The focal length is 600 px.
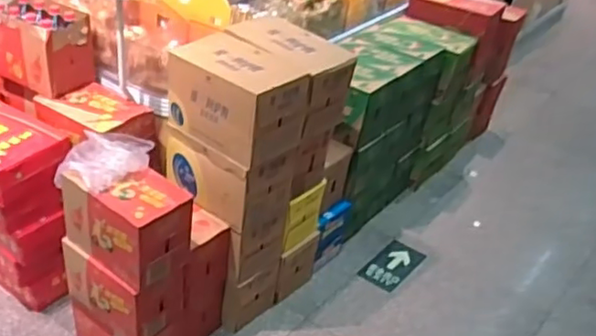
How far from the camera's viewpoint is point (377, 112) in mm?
2304

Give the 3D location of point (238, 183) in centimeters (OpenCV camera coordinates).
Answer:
(-17.4, 4.5, 170.0)

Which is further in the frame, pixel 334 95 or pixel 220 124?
pixel 334 95

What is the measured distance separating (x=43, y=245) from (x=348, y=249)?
122.4 centimetres

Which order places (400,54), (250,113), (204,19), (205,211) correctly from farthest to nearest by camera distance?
(400,54)
(204,19)
(205,211)
(250,113)

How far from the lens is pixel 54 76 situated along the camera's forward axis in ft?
6.041

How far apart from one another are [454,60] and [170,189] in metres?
1.662

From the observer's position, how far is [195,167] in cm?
179.4

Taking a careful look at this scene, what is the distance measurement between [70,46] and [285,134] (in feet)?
2.483

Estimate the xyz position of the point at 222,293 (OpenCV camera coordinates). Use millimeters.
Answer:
(-250, 410, 1936)

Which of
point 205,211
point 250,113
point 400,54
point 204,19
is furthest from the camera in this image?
point 400,54

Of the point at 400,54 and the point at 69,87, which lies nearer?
the point at 69,87

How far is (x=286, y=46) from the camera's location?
181.3 centimetres

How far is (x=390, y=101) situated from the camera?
2350mm

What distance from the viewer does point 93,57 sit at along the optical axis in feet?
6.537

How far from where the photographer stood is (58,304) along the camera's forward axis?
6.373ft

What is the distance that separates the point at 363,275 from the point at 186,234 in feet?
3.309

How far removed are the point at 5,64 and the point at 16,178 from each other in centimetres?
50.5

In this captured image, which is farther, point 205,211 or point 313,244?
point 313,244

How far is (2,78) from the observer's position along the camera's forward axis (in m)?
1.984

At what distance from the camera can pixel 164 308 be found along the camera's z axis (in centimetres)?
165.4

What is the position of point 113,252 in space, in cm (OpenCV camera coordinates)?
(-47.6, 21.5, 149.2)

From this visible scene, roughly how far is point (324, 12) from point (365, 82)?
361mm
